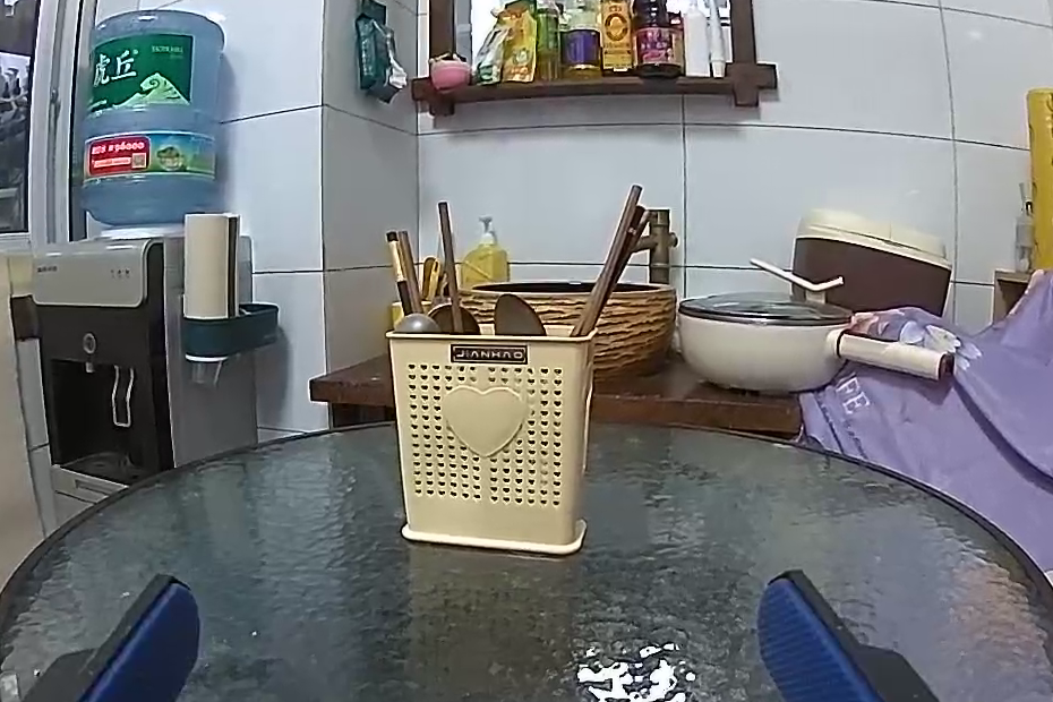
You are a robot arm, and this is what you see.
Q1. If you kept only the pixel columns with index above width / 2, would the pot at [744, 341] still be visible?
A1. Yes

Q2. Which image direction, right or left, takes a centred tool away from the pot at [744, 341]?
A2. Left

